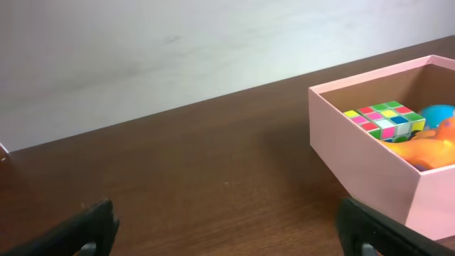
<question>Measured only along the gripper's pointing direction, how far away from the fingertips is the multicoloured cube at x=395, y=121?</question>
<answer>0.197 metres</answer>
<question>If I'm looking through this camera, how far away is the yellow duck toy at x=427, y=151?</question>
<answer>0.202 metres</answer>
<question>What is the lateral distance, with direction, from the gripper tips to the multicoloured cube at x=395, y=121?</question>
<answer>0.214 metres right</answer>
